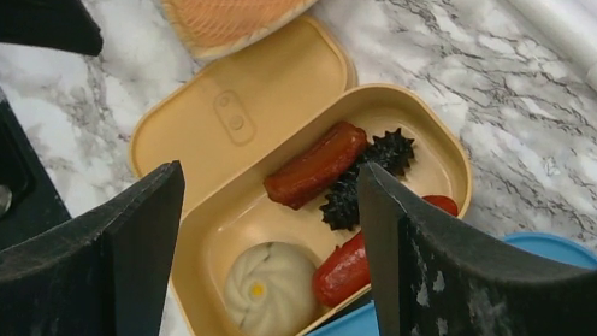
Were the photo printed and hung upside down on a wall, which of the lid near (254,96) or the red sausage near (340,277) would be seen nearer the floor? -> The lid
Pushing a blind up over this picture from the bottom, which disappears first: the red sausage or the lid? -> The red sausage
